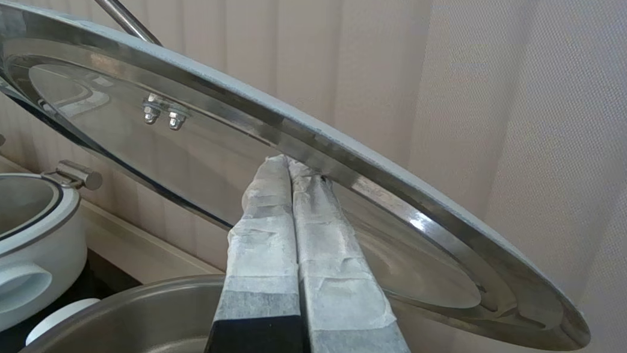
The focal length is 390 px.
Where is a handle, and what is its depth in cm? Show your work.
Position in the image: (14, 284)
Edges: (3, 267), (18, 308)
Size in the image = √((18 - 3)² + (308 - 267)²) = 44 px
True size ≈ 5.0 cm
Distance = focal length · true size / size in the image = 390 · 5.0 / 44 = 44.3 cm
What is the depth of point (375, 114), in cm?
35.1
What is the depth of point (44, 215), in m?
0.525
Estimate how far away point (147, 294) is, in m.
0.377
